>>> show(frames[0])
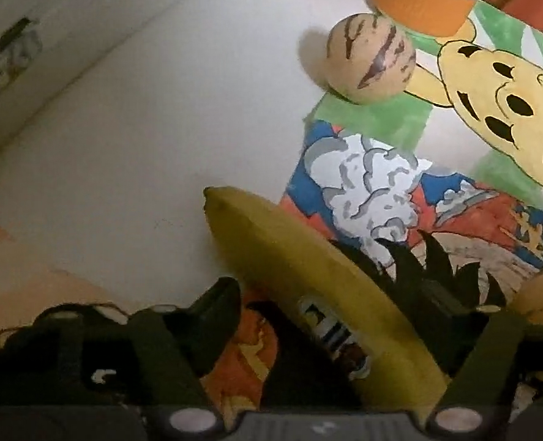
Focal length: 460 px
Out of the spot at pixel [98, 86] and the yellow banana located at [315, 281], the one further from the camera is the spot at pixel [98, 86].
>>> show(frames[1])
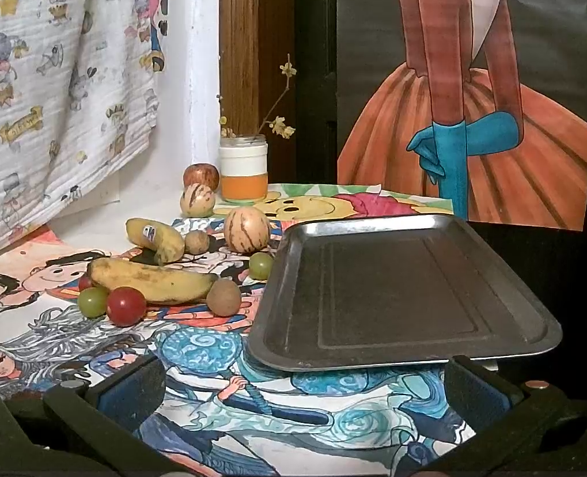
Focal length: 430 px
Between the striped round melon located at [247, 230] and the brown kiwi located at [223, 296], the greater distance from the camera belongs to the striped round melon.
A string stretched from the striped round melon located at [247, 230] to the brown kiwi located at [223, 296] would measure 6 in.
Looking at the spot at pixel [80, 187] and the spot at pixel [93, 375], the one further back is the spot at pixel [80, 187].
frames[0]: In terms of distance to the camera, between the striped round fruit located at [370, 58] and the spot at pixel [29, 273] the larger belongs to the striped round fruit located at [370, 58].
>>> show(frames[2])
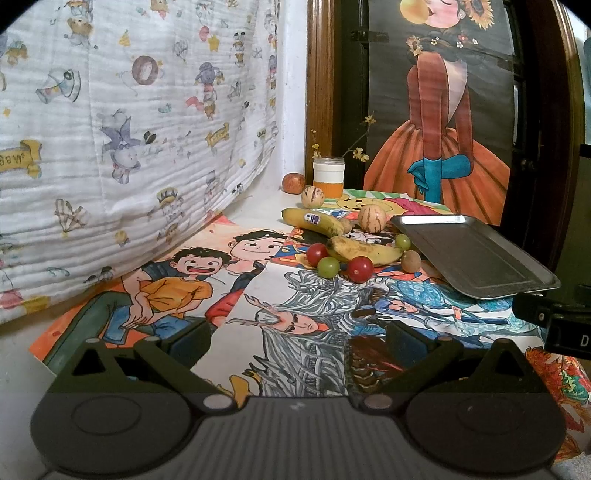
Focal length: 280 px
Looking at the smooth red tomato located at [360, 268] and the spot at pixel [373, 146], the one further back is the spot at pixel [373, 146].
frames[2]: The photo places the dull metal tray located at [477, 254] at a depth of 15 in.
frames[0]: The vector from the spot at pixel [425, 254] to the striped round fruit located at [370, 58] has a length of 4 in.
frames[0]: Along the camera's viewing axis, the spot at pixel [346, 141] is 9 in out.
